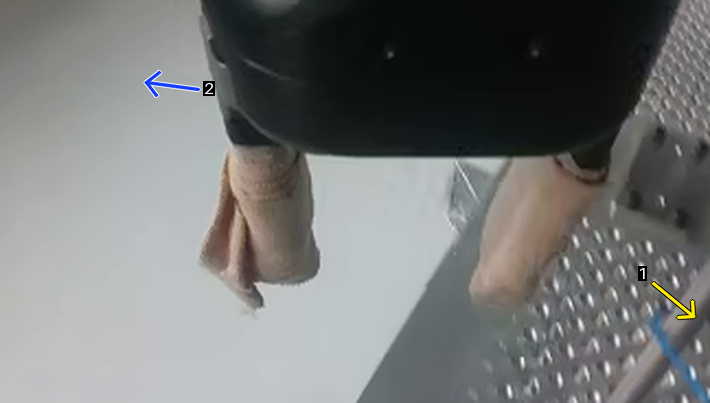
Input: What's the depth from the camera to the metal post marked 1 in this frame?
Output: 0.25 m
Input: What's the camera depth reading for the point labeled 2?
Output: 1.59 m
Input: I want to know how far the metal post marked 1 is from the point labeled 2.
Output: 1.51 m
